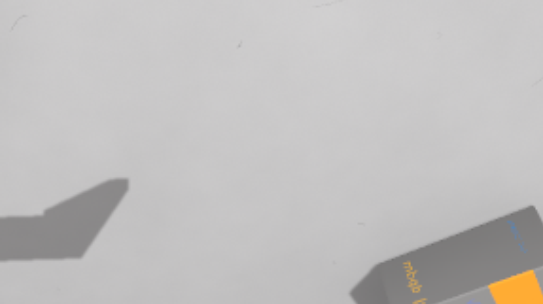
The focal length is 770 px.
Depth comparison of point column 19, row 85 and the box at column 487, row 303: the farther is the box at column 487, row 303.
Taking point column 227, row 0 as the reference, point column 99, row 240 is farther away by 6.6 cm.
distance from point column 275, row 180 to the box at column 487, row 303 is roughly 10.5 cm
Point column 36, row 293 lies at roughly 34.2 cm from the camera.
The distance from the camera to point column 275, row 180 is 31.5 cm.
